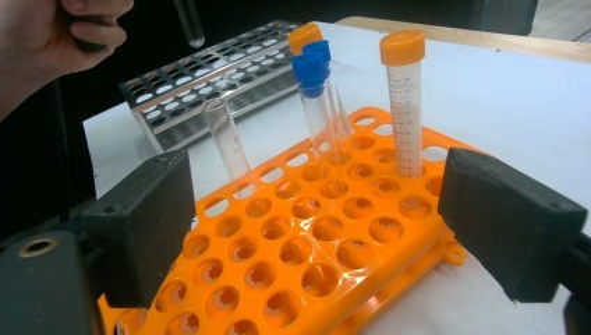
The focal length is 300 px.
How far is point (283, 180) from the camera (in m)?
0.211
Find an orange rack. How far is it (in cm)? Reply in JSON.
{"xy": [300, 265], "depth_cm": 15.8}
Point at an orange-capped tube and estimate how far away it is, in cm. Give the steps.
Pixel: (404, 105)
Edge pixels: (402, 31), (402, 175)
Size in the image = 175 − 31 = 144 px
Physical size ≈ 8.3 cm
Distance = focal length × physical size / size in the image = 300 × 8.3 / 144 = 17.3 cm
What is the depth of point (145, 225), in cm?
7.3
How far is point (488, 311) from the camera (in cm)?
16.4
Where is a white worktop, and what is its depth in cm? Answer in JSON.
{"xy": [502, 105], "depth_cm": 29.7}
